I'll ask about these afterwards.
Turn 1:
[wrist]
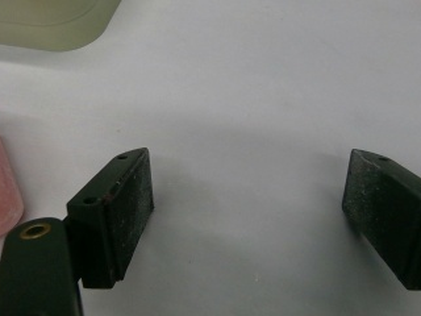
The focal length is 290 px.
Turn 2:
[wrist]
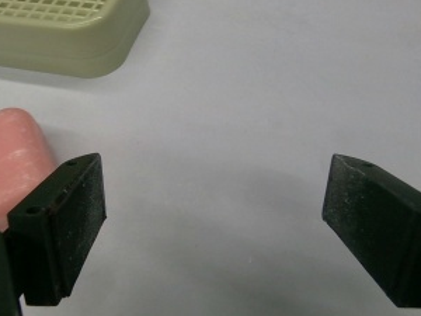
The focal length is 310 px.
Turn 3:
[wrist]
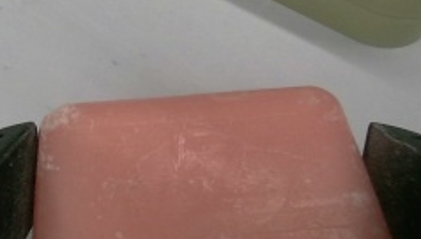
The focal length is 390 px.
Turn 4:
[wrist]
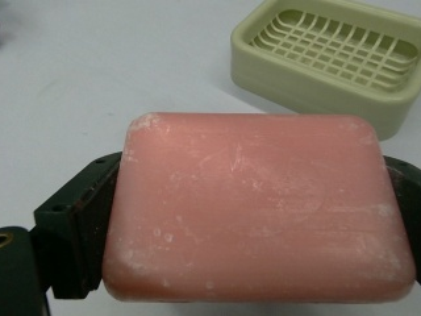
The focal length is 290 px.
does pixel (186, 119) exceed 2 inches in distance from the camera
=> Yep
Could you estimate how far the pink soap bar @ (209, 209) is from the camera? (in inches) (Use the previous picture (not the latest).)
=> 2.8
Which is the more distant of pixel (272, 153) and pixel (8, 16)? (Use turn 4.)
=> pixel (8, 16)
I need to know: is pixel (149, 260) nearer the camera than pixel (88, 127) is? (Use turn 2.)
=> Yep
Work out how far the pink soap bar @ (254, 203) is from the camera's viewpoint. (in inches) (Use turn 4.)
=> 2.8
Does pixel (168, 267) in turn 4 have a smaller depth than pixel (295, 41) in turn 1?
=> Yep
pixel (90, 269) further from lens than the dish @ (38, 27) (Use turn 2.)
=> Nope
